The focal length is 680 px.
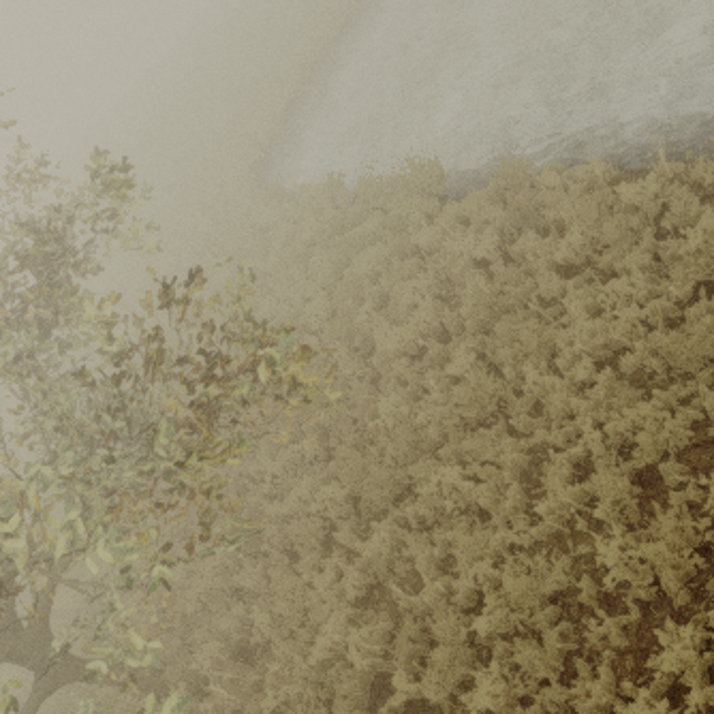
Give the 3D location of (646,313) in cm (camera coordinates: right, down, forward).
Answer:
(331, -50, 772)

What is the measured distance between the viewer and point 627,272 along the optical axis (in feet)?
27.9

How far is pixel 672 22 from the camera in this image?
11155mm

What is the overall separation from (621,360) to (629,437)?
134 centimetres

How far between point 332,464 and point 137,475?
12.6 ft

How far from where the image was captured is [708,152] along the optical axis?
8.78m

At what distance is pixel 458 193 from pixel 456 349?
13.7 feet

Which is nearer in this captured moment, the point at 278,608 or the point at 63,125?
the point at 278,608

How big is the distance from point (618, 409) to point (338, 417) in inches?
174

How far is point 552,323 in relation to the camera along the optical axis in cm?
837

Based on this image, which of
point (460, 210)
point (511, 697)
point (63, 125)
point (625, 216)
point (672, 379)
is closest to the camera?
point (511, 697)

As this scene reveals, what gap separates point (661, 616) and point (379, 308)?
7.12 m

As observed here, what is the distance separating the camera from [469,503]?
826cm

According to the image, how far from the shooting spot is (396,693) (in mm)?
7251

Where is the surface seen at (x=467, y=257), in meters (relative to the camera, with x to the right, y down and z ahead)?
(1.73, -1.55, 10.58)

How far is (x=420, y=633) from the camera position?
25.5ft

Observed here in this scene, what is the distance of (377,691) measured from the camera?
789 centimetres

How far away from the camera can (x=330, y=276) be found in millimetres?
13443

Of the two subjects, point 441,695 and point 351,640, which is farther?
point 351,640

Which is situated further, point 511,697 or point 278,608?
point 278,608

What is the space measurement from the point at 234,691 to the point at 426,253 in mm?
7446

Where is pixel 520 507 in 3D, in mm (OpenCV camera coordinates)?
(1868, 1706, 7732)

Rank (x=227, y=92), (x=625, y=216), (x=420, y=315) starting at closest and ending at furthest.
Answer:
(x=625, y=216) → (x=420, y=315) → (x=227, y=92)
